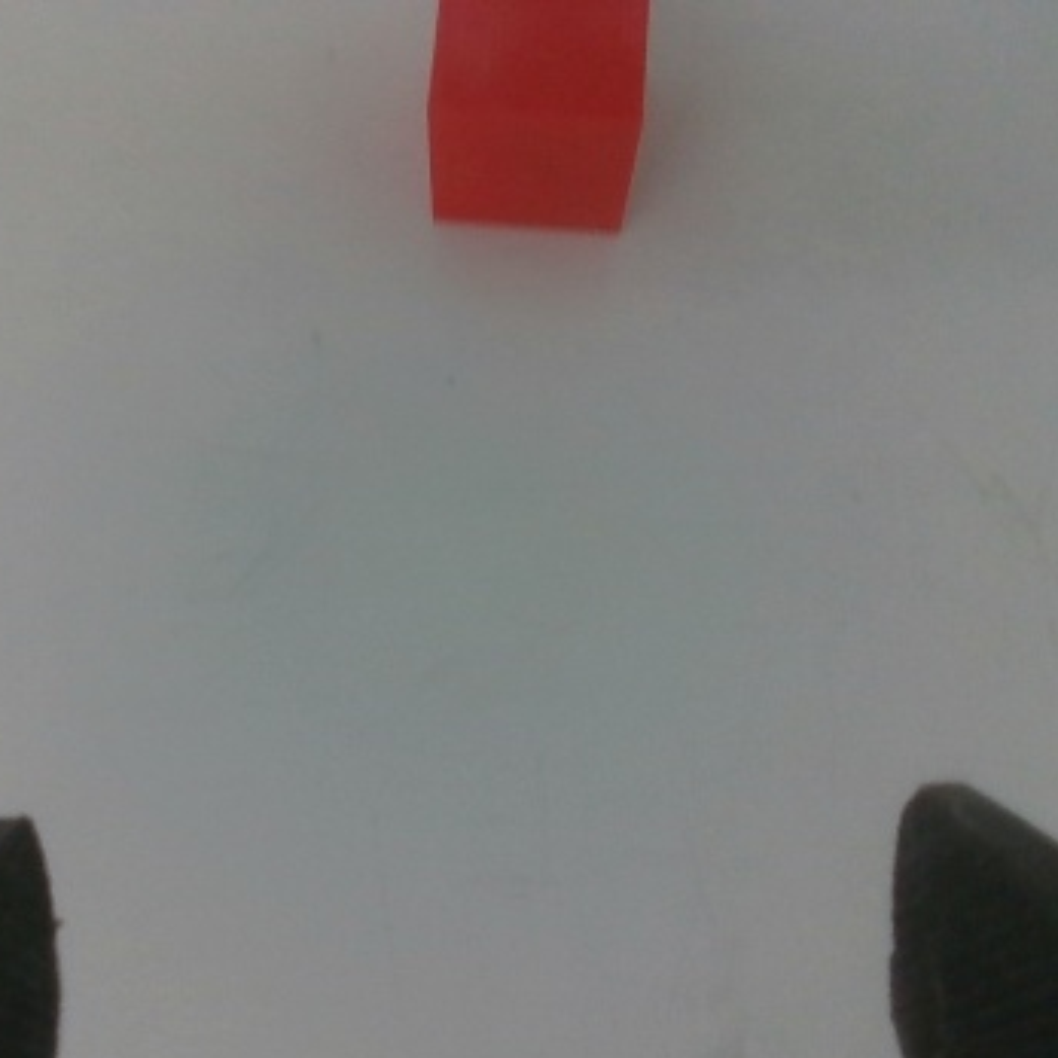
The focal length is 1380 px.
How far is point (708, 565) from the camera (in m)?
0.340
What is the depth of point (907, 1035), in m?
0.117
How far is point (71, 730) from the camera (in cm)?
33.0
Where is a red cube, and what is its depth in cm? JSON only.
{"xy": [532, 111], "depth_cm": 32.4}
